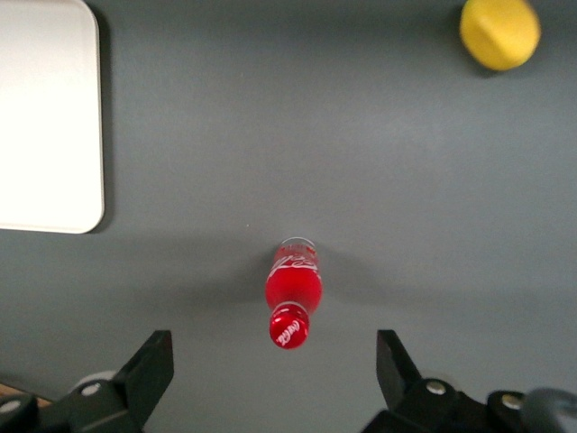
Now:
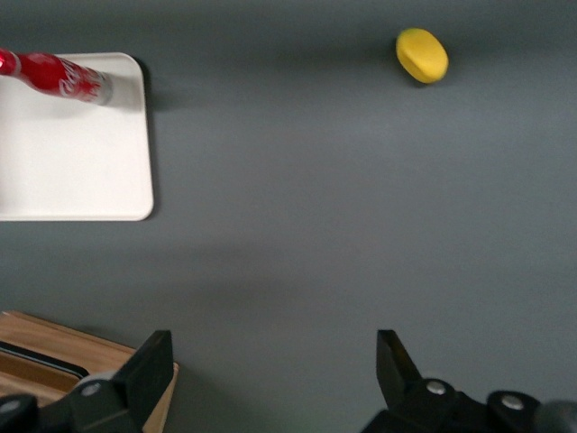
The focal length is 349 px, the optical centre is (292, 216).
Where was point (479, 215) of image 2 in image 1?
[551, 257]
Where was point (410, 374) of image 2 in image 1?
on the gripper
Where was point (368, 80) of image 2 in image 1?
[415, 62]
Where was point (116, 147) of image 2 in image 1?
[57, 130]
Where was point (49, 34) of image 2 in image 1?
out of view
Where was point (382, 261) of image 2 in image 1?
[415, 311]
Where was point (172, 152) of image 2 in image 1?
[135, 143]
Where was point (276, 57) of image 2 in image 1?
[289, 19]
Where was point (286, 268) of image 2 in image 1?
hidden
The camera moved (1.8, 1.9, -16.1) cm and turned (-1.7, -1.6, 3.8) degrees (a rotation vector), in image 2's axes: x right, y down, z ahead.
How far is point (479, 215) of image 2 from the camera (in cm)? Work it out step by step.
In image 1: (551, 257)
Lens distortion: small
Corrected for the turn = (551, 257) rotated by (1.7, 1.6, -3.8) degrees = (568, 229)
Parallax in x = 568 - 479 = 89 px
Pixels from centre = 568 - 292 = 276 px
Depth = (focal length * move right - pixels from centre * move ahead) / parallax = (349 * 1.8 - 276 * (-16.1)) / 89 = (628.2 - (-4443.6)) / 89 = 5071.8 / 89 = 57.0 cm
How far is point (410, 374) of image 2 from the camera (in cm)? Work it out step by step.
In image 1: it moves with the camera, so can't triangulate
Estimated depth ~ 10.4 cm
